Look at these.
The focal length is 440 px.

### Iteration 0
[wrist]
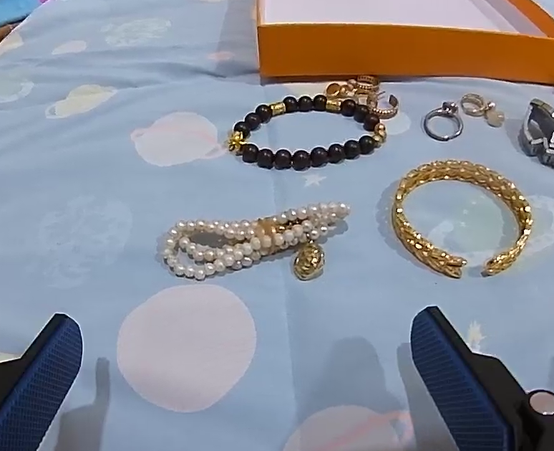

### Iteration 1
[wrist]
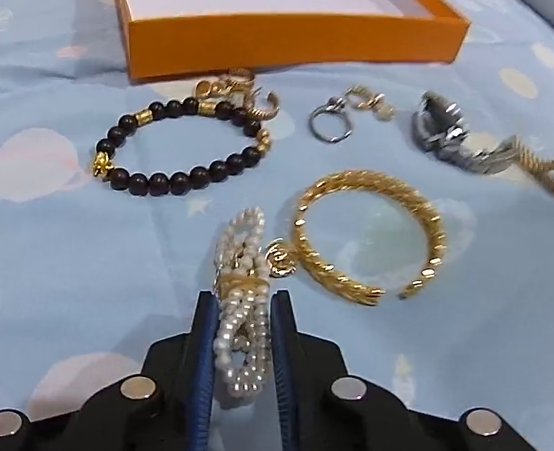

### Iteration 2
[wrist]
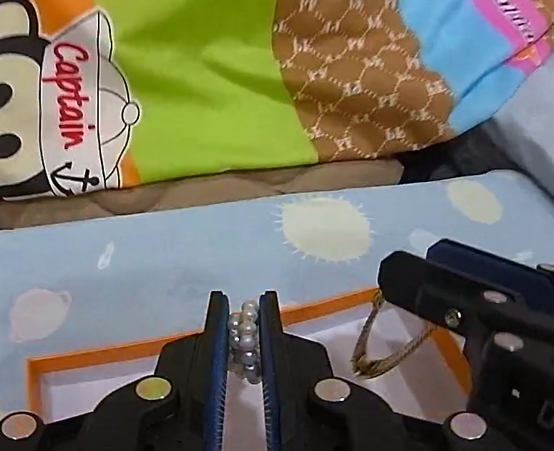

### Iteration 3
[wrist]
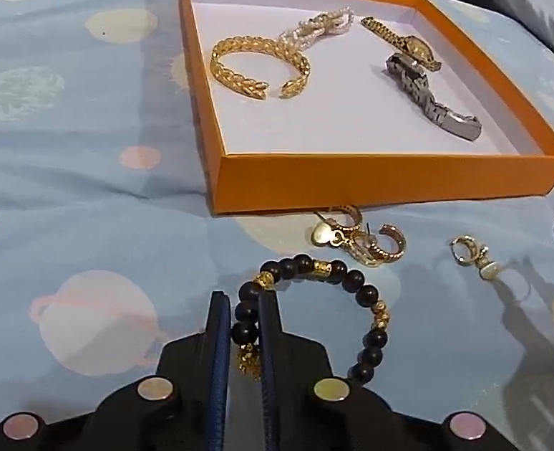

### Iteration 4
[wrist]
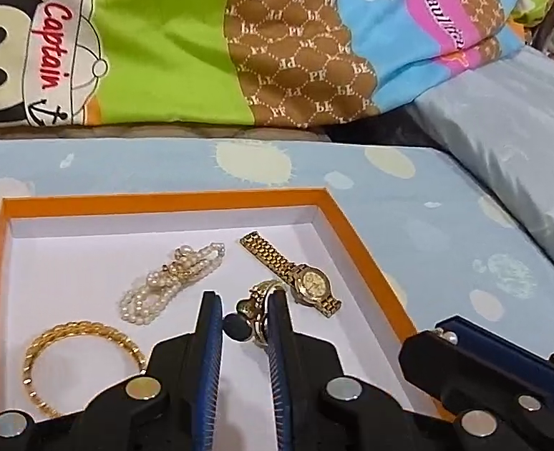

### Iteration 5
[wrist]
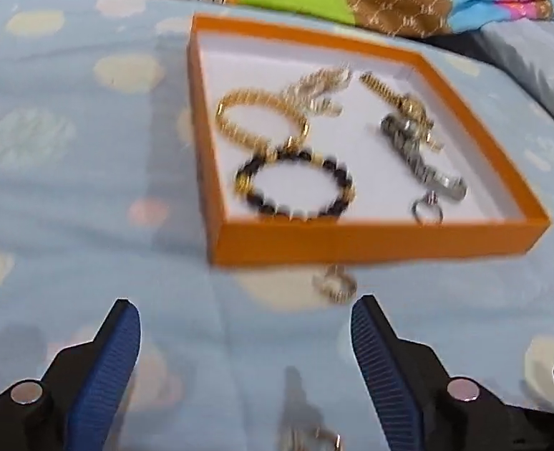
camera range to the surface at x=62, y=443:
65 mm.
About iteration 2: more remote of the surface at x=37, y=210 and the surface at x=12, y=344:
The surface at x=37, y=210.
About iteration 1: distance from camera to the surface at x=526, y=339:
149 mm.
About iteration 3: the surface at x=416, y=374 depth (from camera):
154 mm.
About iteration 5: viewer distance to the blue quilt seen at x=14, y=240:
173 mm.
